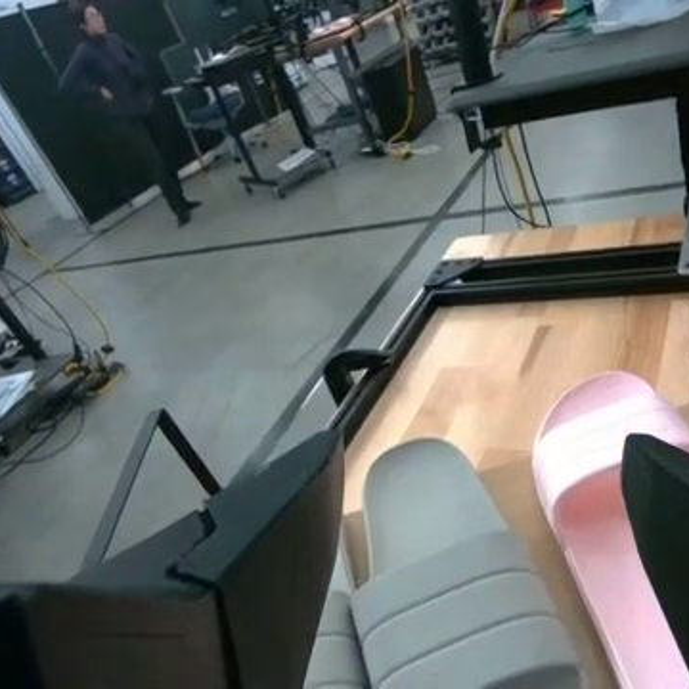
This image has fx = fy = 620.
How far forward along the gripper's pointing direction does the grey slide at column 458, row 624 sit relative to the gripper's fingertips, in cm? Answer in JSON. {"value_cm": 14}
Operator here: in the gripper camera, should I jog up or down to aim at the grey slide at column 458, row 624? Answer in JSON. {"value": "down"}
